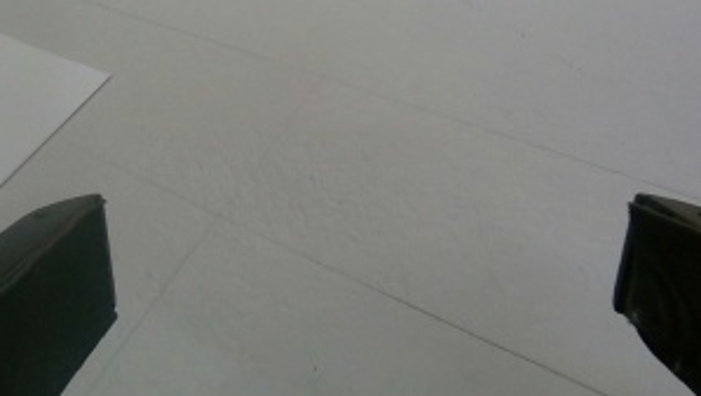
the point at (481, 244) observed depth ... 20 cm.
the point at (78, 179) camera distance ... 23 cm.
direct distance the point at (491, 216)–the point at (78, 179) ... 18 cm.
